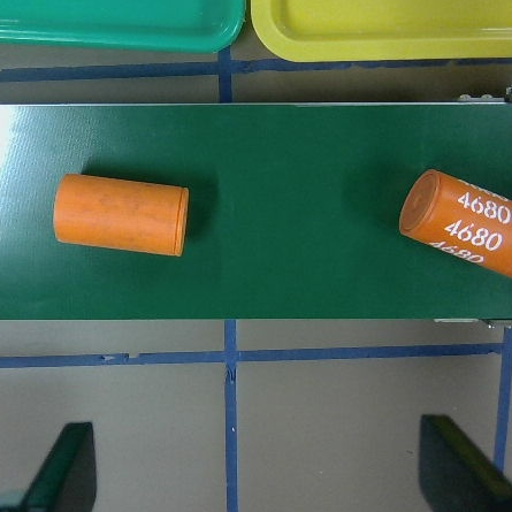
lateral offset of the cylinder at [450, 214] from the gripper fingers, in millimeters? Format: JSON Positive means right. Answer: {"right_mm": 132}
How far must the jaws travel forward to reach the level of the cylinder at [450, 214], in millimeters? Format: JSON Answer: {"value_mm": 175}
